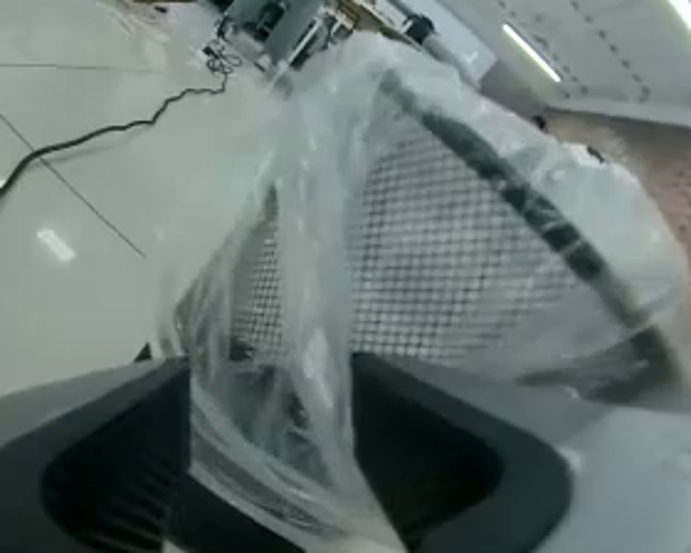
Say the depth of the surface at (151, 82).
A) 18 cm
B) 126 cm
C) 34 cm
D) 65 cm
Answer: D) 65 cm
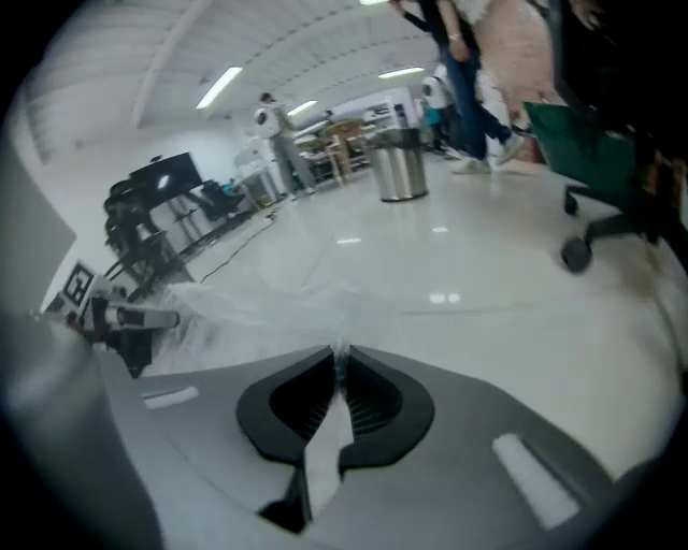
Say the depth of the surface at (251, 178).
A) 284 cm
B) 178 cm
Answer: A) 284 cm
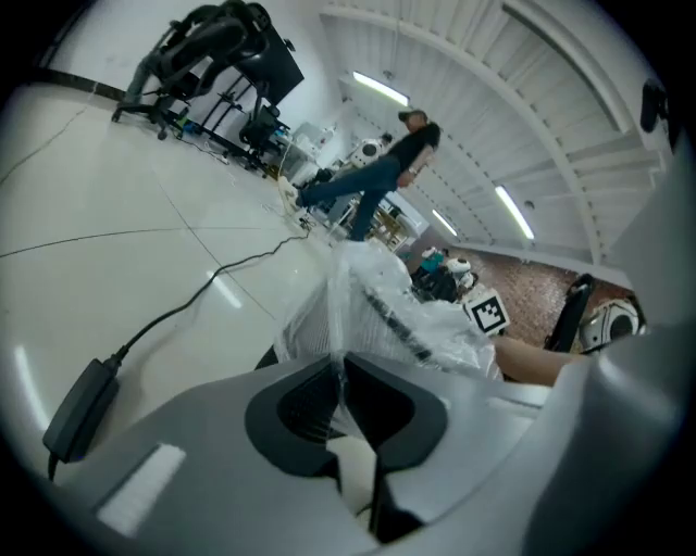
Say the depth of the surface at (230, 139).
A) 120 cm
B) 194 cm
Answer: B) 194 cm
